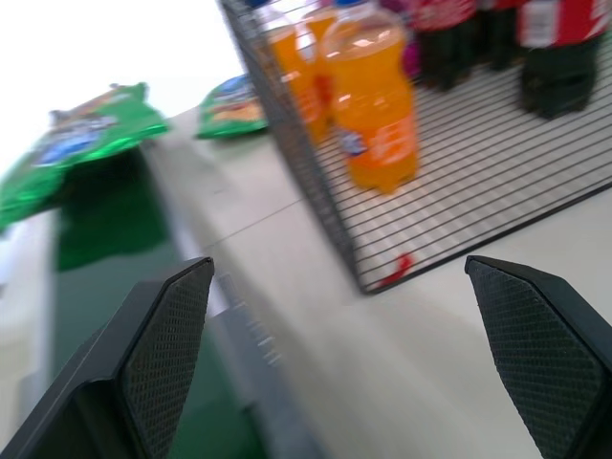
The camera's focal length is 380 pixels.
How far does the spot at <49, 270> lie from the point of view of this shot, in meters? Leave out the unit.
0.246
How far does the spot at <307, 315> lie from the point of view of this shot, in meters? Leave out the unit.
0.242
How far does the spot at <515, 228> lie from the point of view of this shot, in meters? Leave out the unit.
0.244
